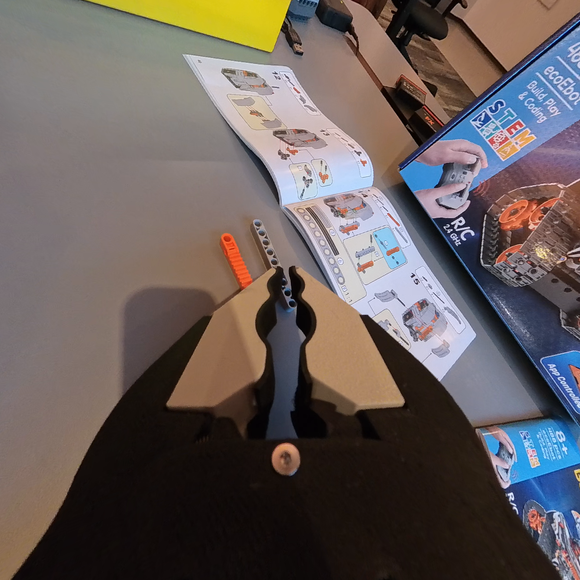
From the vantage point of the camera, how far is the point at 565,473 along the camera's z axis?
204 millimetres

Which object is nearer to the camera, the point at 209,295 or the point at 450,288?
the point at 209,295

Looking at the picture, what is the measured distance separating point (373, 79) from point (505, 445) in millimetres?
512

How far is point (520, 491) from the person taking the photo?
179mm

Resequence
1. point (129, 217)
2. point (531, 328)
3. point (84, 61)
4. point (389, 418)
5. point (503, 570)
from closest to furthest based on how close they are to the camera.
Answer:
point (503, 570)
point (389, 418)
point (129, 217)
point (84, 61)
point (531, 328)

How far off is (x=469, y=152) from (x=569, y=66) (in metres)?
0.073

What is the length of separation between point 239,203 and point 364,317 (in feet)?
0.456

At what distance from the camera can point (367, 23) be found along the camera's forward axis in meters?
0.486

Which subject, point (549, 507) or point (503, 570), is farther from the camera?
point (549, 507)

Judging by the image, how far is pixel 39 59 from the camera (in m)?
0.167

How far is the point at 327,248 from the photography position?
0.193 m

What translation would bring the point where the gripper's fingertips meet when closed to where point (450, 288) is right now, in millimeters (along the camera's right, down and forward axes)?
(168, 11, 99)

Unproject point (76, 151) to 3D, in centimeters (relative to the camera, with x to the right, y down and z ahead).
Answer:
(-13.4, -8.7, 15.2)

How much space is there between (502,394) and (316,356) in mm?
243

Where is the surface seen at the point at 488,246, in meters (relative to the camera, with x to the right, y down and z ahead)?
(0.183, -0.040, 0.224)

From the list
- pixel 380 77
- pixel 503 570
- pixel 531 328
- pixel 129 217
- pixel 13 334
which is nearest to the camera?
pixel 503 570

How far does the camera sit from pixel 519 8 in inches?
181.76

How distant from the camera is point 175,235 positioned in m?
0.157

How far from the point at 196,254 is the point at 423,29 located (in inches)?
121.15

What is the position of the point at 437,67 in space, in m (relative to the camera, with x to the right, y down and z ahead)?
(1.985, -2.995, 3.280)

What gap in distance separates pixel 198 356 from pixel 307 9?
509 millimetres

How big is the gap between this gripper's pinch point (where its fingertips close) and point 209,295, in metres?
0.051

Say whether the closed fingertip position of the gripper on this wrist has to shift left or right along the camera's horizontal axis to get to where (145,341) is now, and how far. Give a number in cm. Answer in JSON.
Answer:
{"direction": "left", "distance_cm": 7.4}

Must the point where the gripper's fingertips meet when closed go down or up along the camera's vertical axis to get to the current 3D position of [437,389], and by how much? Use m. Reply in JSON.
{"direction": "down", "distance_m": 0.041}

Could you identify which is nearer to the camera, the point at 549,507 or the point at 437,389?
the point at 437,389

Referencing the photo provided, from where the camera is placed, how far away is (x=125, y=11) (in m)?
0.220

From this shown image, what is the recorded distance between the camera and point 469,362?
219mm
